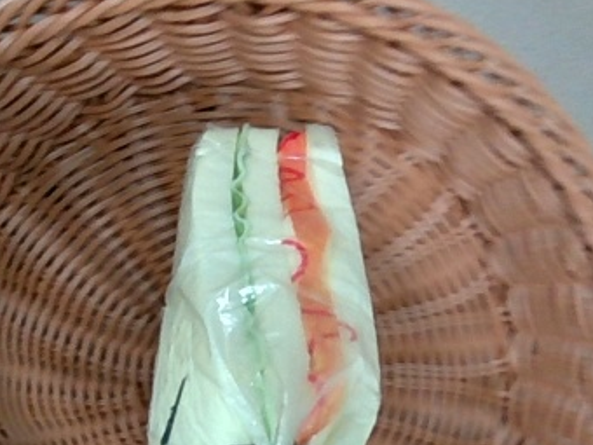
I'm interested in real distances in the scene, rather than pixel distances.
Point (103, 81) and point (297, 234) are 93 millimeters apart.
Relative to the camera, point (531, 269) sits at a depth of 246 millimeters.
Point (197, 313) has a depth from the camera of 190 millimeters.
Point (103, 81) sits 243 millimeters from the camera.
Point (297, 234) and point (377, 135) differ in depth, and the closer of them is point (297, 234).
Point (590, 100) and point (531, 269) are 73 millimeters apart.
